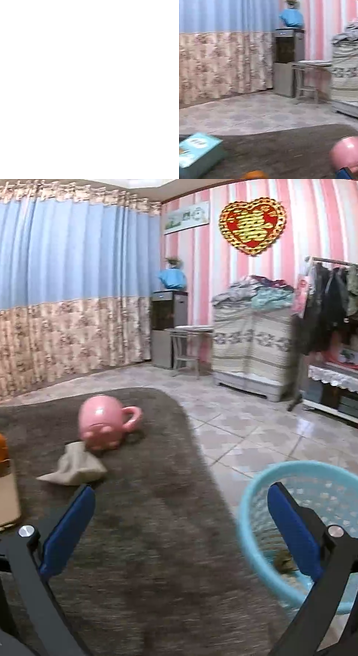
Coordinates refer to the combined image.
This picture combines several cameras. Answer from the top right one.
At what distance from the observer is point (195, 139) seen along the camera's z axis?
39.4cm

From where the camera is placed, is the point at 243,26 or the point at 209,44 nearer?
the point at 209,44

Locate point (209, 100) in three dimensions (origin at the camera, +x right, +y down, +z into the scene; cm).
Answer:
(-81.9, 13.7, 266.1)

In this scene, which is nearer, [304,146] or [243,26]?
[304,146]

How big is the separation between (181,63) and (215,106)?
0.696 metres

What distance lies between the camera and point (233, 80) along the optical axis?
2.831 m

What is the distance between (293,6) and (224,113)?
192.1 centimetres

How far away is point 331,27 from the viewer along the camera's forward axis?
259.7cm

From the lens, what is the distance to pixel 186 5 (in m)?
2.152

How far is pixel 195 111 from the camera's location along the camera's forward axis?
226.7 centimetres

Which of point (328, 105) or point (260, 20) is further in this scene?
point (260, 20)

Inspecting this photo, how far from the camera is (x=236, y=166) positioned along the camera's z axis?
38.5cm

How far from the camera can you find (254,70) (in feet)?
9.879

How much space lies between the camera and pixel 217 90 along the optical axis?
2.700 meters

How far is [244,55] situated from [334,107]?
1.458m

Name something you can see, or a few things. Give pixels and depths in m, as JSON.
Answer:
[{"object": "teal box", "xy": [194, 156], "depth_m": 0.342}, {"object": "pink mug", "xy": [352, 156], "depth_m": 0.333}]

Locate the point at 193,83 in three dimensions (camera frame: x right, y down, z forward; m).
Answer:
(-0.965, -0.099, 2.441)

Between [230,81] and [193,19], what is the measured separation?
3.386 feet
